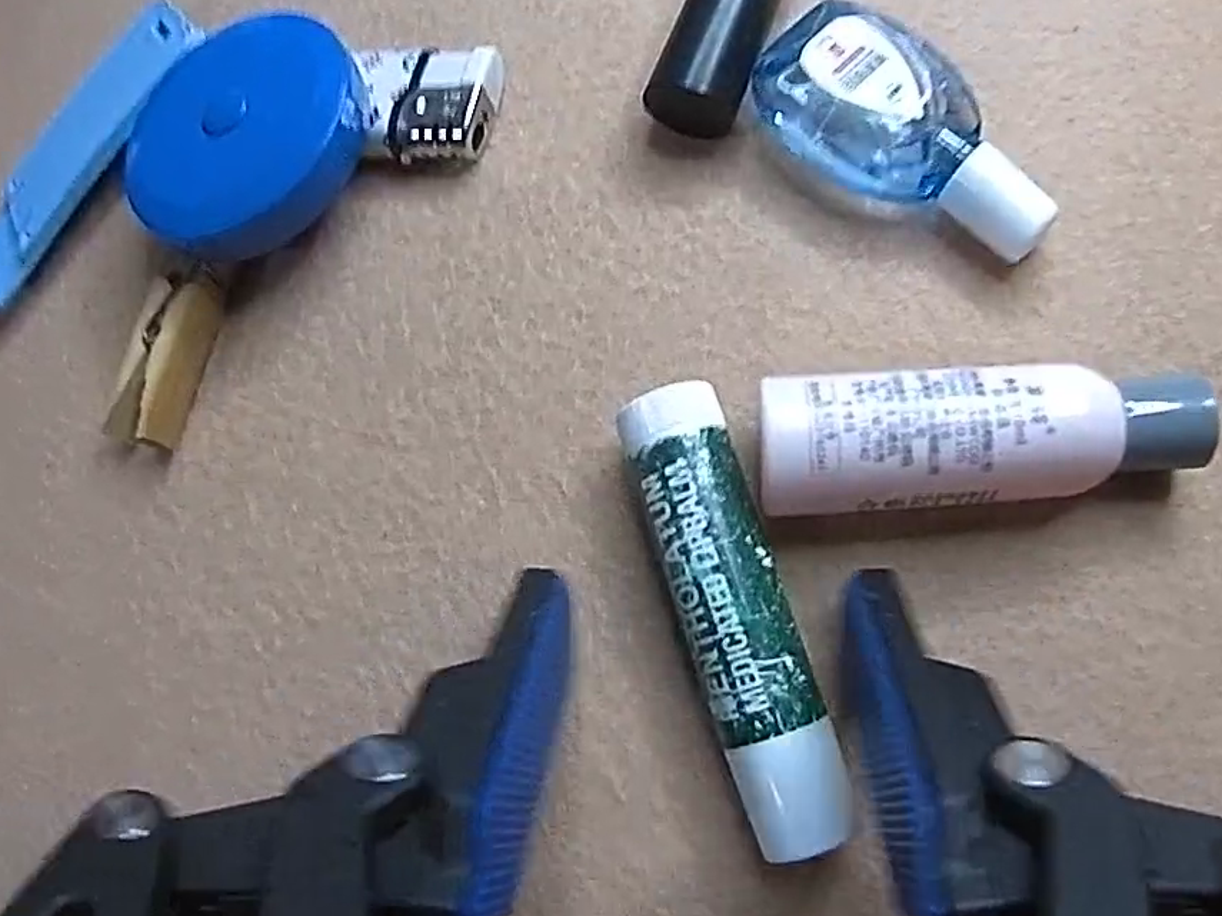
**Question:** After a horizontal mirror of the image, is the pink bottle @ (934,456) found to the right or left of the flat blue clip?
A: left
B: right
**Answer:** A

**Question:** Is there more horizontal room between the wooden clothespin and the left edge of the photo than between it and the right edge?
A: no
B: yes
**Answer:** A

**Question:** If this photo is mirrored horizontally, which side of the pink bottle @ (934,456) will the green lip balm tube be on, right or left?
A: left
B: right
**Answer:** B

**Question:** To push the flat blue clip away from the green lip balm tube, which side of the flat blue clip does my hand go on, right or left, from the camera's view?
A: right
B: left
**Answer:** A

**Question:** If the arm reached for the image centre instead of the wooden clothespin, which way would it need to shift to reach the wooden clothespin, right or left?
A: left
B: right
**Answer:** A

